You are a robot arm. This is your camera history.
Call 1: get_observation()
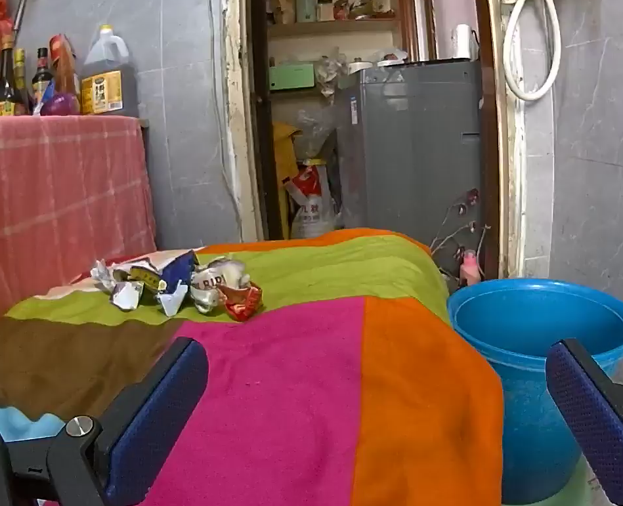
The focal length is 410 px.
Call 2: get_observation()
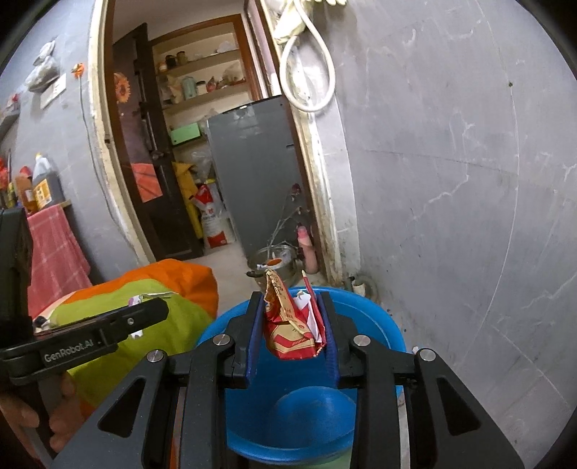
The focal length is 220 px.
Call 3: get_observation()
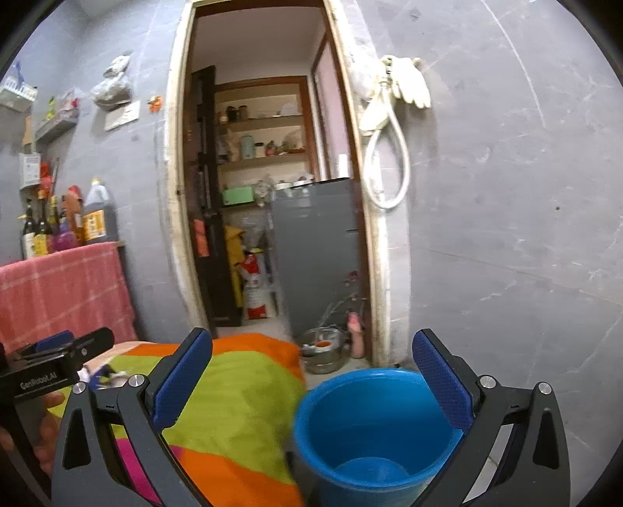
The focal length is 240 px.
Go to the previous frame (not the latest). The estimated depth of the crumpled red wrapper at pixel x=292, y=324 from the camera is 0.093 m.
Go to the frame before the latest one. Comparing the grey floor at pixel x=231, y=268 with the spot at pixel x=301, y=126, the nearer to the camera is the spot at pixel x=301, y=126.
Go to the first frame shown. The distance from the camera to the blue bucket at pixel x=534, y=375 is 0.366 m.
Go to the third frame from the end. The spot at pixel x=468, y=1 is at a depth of 1.341 m.
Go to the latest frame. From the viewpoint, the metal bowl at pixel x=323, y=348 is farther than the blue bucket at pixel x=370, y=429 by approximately 0.623 m.
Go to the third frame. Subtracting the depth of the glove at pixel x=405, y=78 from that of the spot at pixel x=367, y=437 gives -0.089 m.
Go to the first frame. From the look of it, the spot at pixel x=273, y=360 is 0.298 m from the camera.
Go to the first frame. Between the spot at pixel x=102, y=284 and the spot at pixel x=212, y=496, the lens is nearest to the spot at pixel x=212, y=496.
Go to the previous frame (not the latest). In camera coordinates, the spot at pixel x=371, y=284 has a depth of 0.862 m.
